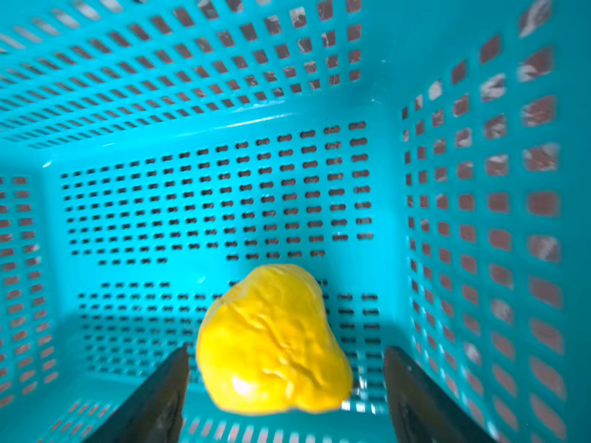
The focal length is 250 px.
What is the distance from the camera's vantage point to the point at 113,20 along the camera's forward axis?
9.5 cm

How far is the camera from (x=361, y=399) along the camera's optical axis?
0.167 metres

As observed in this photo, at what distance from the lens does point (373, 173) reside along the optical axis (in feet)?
0.499

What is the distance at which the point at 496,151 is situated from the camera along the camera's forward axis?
75 mm

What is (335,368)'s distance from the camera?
0.411 ft

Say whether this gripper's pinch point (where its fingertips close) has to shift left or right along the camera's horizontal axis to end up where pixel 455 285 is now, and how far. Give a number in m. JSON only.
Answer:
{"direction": "right", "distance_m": 0.068}

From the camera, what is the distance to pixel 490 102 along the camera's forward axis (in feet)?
0.245

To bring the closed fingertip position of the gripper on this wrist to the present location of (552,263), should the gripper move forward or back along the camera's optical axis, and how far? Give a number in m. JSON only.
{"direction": "back", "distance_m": 0.033}

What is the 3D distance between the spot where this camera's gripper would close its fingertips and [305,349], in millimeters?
28

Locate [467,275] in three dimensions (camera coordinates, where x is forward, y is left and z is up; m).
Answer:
(0.096, -0.063, -0.019)

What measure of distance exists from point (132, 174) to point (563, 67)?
0.756ft

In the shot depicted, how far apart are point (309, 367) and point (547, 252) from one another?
98 millimetres

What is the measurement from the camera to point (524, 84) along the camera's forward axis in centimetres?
6.3

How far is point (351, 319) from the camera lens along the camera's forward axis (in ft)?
0.537

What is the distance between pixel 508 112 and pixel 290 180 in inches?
4.49

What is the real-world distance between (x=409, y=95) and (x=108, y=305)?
26.8cm

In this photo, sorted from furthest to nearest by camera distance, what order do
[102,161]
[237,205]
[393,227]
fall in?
[102,161] → [237,205] → [393,227]

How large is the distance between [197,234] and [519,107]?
18.3 cm

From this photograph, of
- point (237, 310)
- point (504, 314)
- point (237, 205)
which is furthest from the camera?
point (237, 205)

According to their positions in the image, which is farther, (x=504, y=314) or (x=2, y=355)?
(x=2, y=355)

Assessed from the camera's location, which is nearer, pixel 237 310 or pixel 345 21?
pixel 345 21

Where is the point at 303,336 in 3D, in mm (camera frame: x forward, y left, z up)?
(123, -4, -52)

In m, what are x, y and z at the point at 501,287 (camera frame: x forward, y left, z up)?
(0.080, -0.063, -0.019)

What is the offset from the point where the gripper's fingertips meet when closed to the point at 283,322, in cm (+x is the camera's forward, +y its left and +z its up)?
(2.7, 0.3, 0.3)

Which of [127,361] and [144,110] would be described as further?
[127,361]

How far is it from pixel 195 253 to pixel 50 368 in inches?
6.64

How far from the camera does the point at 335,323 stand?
6.55 inches
